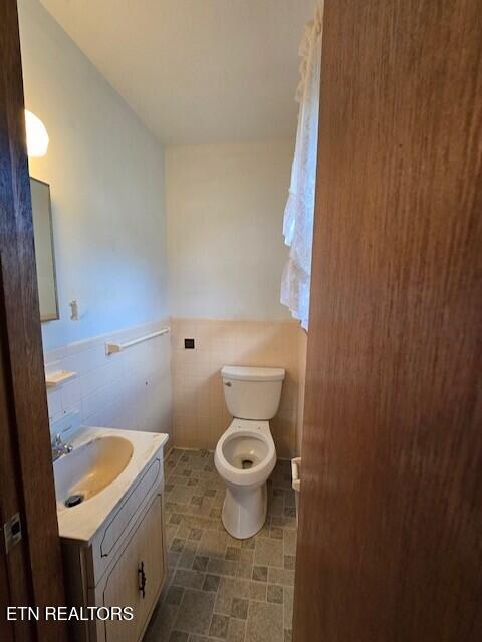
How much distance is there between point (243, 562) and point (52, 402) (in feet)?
4.16

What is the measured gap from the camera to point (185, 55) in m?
1.26

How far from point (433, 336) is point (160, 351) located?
2.06 metres

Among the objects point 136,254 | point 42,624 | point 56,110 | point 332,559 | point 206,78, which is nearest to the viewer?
point 332,559

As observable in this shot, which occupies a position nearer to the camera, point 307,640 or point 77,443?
point 307,640

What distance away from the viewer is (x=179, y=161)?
2113 mm

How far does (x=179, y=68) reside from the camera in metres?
1.34

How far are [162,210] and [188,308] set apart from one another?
79cm

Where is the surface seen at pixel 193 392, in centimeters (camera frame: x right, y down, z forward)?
(-41, 61, 232)

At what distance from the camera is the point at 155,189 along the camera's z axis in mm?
1996

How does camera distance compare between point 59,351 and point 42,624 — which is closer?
point 42,624

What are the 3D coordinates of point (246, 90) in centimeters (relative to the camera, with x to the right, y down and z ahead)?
(3, -128, 151)

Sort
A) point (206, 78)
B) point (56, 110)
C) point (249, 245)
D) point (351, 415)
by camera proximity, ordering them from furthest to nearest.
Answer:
point (249, 245) → point (206, 78) → point (56, 110) → point (351, 415)

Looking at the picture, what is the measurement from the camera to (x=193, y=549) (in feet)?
4.96

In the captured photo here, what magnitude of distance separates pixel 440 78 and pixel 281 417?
7.31ft

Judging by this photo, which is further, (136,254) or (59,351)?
(136,254)

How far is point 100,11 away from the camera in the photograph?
1.05 m

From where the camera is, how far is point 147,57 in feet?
4.17

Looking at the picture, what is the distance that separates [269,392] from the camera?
2053 mm

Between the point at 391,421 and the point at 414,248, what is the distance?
0.19m

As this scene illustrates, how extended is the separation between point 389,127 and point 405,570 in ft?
1.56

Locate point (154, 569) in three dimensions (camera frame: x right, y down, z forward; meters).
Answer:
(-0.36, 1.04, 1.14)

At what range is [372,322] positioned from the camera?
0.35 m
